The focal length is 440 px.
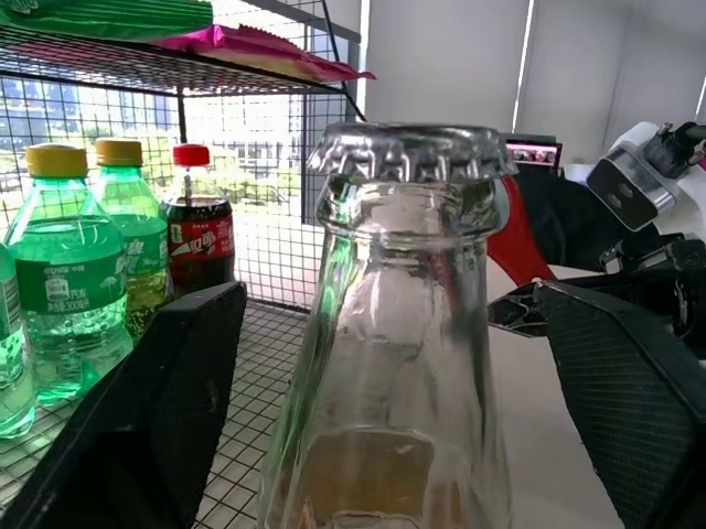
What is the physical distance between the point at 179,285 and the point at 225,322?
0.303m

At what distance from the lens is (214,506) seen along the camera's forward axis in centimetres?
19.6

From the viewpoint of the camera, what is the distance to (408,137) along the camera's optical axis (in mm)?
81

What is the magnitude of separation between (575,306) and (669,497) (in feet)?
0.116

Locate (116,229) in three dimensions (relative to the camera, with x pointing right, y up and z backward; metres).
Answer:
(-0.151, 0.022, -0.274)

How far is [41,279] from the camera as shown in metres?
0.238

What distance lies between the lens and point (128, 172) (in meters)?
0.311

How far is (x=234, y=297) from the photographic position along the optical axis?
9.5 cm

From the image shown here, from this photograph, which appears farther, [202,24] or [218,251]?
[218,251]

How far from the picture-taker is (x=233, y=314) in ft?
0.302

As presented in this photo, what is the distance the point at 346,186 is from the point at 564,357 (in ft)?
0.182

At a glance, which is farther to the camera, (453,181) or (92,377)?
(92,377)

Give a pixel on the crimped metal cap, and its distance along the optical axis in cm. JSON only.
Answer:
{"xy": [409, 151], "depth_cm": 8.0}

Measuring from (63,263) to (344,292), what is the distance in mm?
219

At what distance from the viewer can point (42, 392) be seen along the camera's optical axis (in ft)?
0.853

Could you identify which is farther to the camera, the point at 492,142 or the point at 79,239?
the point at 79,239

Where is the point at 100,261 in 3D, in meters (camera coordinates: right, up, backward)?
(-0.150, 0.002, -0.256)

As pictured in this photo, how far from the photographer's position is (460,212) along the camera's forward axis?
8.5cm
